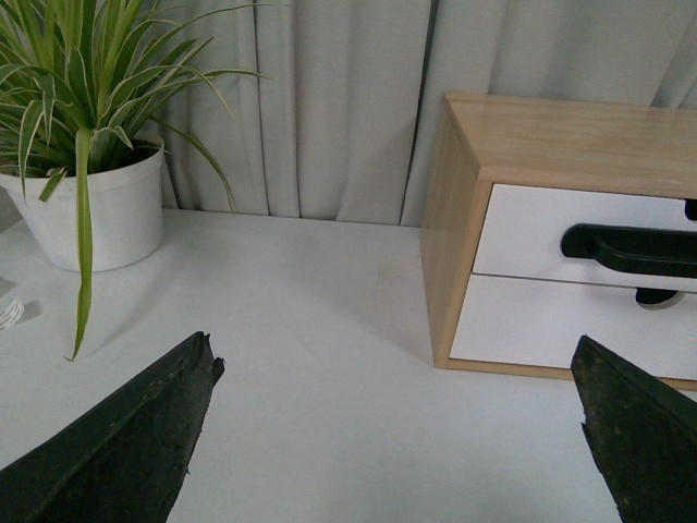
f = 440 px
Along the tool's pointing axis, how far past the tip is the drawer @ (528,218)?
8.9 in
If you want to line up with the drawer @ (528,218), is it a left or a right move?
right
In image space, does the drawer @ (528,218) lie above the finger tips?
yes
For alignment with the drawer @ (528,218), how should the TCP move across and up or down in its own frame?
right 5.1 in / down 2.5 in
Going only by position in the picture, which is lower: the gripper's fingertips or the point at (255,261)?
the gripper's fingertips
